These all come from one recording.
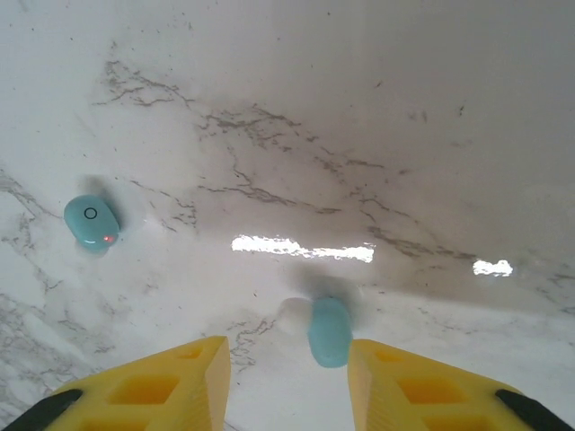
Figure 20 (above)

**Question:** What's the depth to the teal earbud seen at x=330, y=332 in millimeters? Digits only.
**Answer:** 108

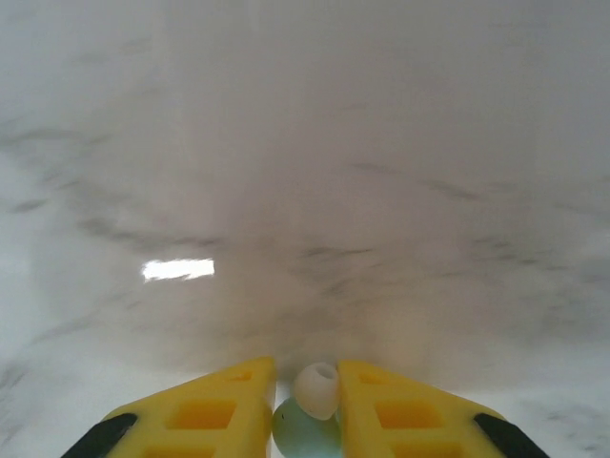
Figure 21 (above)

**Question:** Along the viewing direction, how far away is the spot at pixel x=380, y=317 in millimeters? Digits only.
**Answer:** 86

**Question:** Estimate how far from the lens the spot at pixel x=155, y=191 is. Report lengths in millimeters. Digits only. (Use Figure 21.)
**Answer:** 77

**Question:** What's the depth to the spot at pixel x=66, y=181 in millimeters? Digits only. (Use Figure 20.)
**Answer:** 137

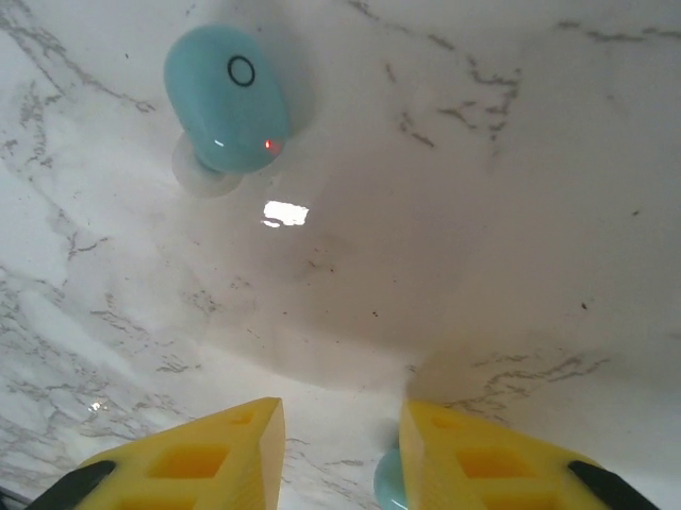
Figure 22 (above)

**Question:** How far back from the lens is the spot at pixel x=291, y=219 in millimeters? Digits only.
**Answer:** 79

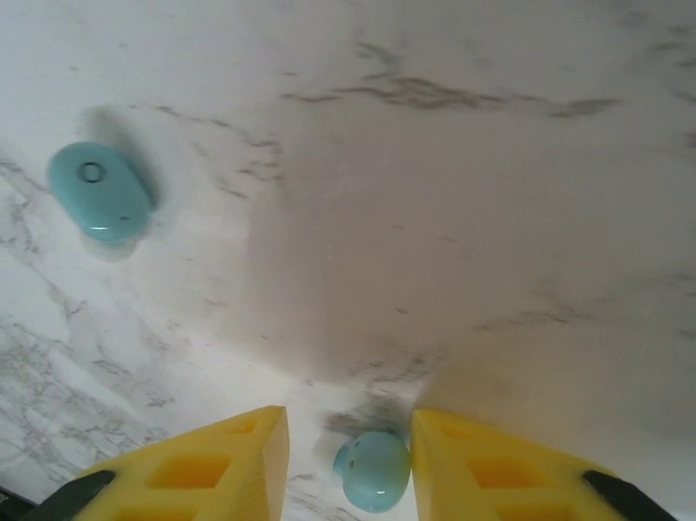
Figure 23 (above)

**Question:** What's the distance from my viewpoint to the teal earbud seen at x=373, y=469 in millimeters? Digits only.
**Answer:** 90

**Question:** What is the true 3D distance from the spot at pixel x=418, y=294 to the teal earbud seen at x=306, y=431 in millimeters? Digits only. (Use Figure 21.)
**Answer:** 40

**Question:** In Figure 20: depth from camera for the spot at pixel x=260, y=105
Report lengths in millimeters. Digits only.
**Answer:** 99

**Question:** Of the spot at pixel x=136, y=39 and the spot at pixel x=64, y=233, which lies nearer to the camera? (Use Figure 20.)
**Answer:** spot at pixel x=136, y=39

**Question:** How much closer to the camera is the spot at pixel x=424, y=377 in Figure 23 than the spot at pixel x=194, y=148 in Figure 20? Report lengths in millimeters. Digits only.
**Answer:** 25

